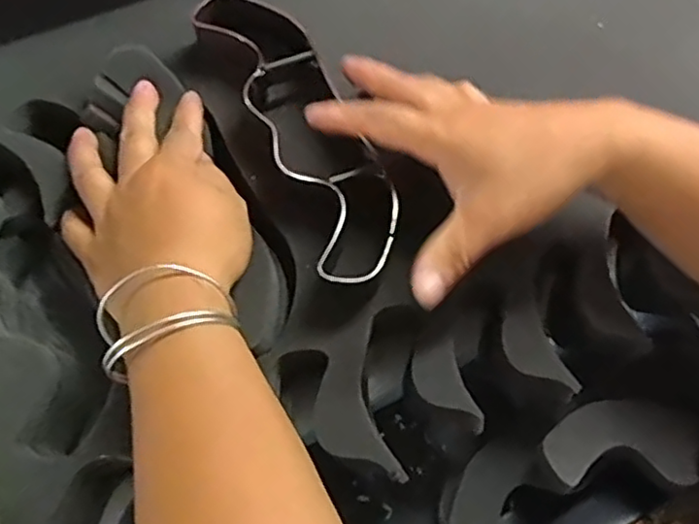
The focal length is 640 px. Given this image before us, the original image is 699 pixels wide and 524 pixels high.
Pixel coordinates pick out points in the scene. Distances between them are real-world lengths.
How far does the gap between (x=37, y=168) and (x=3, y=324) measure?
99 mm

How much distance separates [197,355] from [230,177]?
0.455ft

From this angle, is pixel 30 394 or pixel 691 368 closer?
pixel 30 394

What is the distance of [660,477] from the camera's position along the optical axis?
0.353 m

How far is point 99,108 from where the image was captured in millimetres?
415

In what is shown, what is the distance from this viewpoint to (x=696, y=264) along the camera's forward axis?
32.2cm

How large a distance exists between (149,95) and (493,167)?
226mm

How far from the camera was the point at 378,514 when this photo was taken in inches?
15.84

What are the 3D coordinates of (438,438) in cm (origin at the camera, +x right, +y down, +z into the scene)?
(6.2, 11.9, 42.0)

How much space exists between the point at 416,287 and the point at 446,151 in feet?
0.237

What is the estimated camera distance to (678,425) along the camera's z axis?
1.214 ft

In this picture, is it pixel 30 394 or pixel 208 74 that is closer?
pixel 30 394

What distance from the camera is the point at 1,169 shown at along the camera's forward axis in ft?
1.346

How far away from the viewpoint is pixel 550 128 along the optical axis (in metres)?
0.309

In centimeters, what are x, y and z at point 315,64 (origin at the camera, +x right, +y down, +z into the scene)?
(-1.9, -12.1, 39.9)

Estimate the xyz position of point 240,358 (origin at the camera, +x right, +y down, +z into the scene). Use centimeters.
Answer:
(-5.1, 4.7, 31.2)

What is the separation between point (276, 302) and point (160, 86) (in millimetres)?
164

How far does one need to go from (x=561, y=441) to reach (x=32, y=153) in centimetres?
35.9

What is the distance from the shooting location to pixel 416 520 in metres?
0.399

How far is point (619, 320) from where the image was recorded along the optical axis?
0.359m
